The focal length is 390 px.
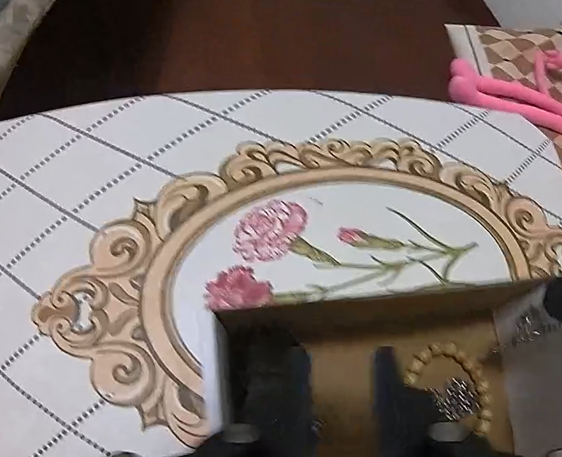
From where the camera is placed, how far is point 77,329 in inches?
8.26

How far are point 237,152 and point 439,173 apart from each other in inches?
5.76

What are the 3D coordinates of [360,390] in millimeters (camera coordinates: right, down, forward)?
(44, 92, 205)

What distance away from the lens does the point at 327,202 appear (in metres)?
0.254

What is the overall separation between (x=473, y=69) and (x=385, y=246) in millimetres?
567

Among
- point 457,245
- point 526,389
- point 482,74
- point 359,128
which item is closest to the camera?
point 526,389

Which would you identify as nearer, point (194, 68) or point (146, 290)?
point (146, 290)

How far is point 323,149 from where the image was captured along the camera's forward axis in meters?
0.271

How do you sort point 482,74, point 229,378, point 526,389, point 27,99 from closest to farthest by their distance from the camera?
point 229,378 < point 526,389 < point 482,74 < point 27,99

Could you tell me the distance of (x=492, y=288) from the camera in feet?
0.550

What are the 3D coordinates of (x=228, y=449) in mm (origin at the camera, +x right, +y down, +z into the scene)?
(-13, 47, 74)

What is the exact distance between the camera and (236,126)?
274 millimetres

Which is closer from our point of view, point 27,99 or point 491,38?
point 491,38

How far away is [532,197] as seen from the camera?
270 millimetres

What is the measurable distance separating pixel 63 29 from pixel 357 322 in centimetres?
124.2

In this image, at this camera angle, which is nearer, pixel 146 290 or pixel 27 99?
pixel 146 290

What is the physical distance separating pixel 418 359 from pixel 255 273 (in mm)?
109

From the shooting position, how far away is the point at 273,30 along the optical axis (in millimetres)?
985

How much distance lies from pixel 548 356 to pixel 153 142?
0.287 m

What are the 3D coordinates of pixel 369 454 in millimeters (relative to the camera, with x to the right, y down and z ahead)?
(47, 127, 190)

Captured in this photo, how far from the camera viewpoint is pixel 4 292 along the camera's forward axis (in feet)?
0.702

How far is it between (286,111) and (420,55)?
36.11 inches

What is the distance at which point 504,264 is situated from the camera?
244 millimetres
